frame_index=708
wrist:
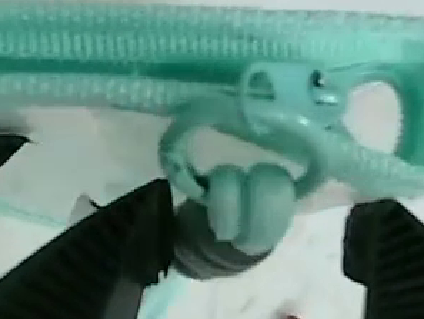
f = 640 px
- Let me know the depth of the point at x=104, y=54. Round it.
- 4 inches
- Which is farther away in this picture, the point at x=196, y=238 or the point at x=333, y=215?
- the point at x=333, y=215
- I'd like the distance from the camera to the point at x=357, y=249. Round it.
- 5 inches
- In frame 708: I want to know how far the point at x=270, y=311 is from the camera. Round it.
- 12 inches
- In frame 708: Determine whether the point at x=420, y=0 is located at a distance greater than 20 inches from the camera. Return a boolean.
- false
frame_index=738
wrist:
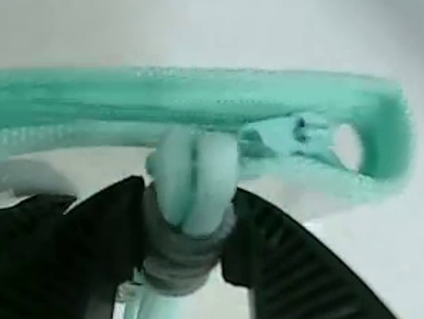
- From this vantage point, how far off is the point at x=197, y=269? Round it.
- 5 inches
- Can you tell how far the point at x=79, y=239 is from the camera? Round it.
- 4 inches
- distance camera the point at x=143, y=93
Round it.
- 5 inches
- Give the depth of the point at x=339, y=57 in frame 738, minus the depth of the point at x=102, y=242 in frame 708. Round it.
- 11 inches
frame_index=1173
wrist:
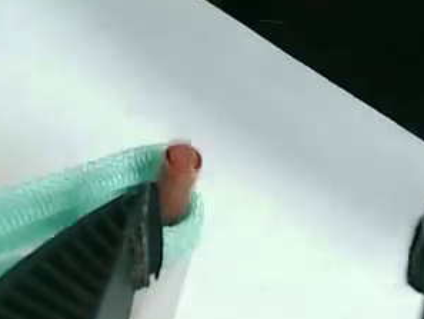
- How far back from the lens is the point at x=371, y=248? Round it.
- 16 inches
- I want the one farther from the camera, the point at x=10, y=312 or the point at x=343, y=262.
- the point at x=343, y=262
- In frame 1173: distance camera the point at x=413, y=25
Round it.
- 19 inches
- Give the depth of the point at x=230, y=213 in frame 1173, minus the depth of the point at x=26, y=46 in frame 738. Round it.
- 2 inches
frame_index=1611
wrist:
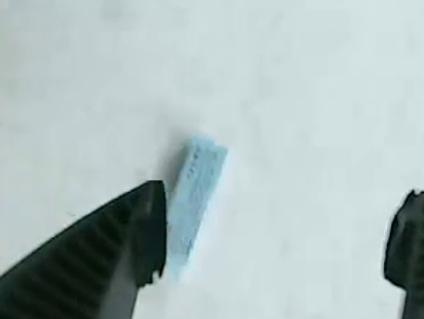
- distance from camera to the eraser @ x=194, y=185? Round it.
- 11 inches
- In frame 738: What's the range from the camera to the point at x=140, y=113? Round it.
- 6 inches
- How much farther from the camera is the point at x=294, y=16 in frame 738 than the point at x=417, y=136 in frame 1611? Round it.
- 3 inches
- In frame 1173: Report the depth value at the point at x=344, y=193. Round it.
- 17 inches
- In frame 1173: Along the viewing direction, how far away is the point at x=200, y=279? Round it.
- 14 inches
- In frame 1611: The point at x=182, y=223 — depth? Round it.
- 11 inches
